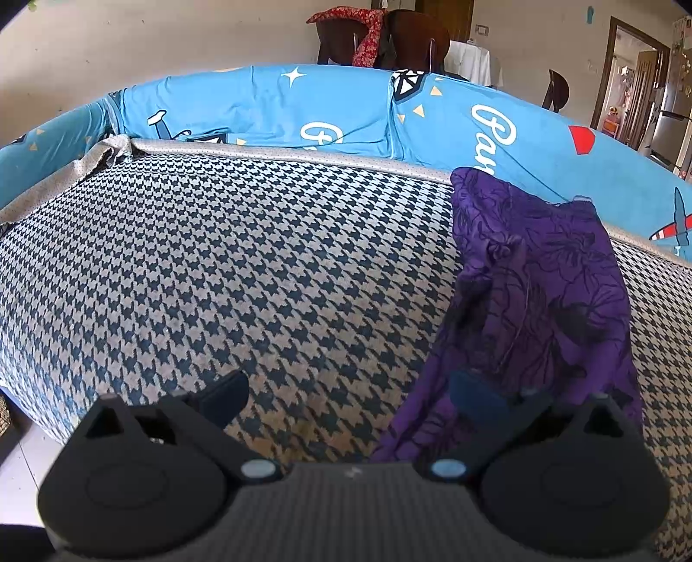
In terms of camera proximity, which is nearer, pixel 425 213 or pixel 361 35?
pixel 425 213

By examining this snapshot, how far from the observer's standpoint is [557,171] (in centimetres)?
44.6

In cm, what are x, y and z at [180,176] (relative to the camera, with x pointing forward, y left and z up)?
(46.5, 29.2, 20.6)

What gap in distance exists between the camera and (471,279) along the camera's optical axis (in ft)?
1.02

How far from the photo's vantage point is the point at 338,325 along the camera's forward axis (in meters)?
0.28

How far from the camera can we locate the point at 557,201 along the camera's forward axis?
1.537ft

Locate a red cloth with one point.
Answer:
[346,13]

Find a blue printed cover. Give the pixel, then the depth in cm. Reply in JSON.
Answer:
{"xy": [302, 113], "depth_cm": 50.7}

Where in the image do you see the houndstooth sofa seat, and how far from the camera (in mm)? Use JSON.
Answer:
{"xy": [259, 268], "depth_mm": 325}

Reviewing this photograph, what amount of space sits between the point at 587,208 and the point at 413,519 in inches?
19.36

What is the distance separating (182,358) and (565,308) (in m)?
0.35

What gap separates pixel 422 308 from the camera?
29.5cm

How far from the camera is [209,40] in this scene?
3.259ft

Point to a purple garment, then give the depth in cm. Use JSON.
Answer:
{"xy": [532, 302], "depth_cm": 26.9}

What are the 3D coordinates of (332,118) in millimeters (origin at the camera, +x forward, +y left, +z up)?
(502, 35, 313)

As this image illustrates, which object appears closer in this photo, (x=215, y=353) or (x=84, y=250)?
(x=215, y=353)

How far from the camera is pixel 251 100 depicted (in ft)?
1.67

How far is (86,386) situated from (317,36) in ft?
6.70

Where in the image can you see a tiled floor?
(21, 450)

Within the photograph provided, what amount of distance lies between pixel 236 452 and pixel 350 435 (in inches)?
6.05

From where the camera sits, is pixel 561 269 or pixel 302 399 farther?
pixel 561 269

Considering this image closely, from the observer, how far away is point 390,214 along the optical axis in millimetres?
404
